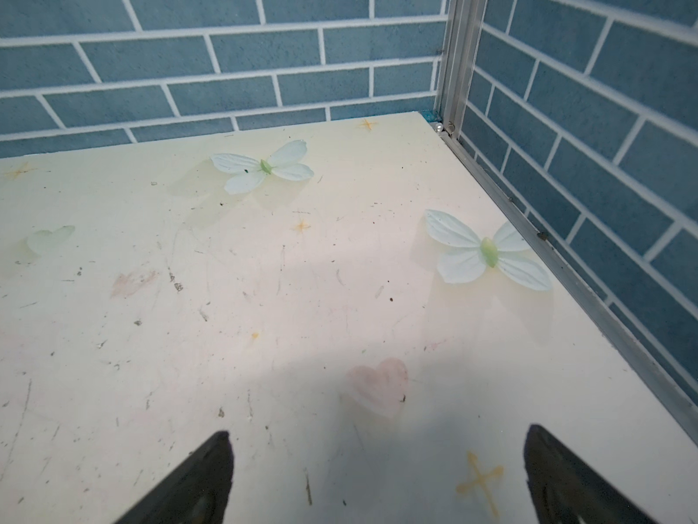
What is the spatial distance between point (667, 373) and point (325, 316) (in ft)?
0.863

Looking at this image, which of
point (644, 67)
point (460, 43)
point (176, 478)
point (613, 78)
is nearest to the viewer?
point (176, 478)

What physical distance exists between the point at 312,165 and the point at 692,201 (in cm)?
31.1

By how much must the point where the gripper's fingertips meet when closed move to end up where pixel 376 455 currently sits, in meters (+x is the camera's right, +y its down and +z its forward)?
(0.008, 0.040, 0.055)

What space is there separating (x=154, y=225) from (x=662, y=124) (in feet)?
1.314

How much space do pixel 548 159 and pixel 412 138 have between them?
152 mm

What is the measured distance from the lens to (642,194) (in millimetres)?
203

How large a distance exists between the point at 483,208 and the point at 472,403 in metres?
0.176

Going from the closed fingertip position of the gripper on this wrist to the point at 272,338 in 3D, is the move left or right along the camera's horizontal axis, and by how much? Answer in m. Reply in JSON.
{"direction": "left", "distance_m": 0.055}

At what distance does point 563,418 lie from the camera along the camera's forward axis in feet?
0.497

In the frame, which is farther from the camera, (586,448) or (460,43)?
(460,43)

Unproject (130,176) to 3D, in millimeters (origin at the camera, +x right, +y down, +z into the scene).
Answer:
(-227, -83, 331)

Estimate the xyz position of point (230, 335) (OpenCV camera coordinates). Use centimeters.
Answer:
(-7.7, 4.6, 19.9)

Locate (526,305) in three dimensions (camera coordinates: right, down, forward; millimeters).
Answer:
(129, 29, 202)

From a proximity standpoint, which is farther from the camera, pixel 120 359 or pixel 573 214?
pixel 573 214

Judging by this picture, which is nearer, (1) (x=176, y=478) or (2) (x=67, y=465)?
(1) (x=176, y=478)

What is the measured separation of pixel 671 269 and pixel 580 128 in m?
0.130

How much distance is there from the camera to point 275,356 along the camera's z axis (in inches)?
7.37

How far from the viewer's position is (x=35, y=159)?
35.9 cm

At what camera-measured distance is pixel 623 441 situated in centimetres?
14.2

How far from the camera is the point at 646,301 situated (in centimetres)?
21.1

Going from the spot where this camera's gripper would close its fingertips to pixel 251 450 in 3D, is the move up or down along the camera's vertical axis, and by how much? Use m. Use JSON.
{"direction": "down", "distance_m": 0.038}

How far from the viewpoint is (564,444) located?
141 mm

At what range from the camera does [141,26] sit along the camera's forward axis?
329mm

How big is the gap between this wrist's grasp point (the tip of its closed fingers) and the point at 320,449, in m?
0.073

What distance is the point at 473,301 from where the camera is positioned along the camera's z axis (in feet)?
0.674

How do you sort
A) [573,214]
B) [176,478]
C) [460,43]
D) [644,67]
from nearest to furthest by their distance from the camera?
[176,478], [644,67], [573,214], [460,43]
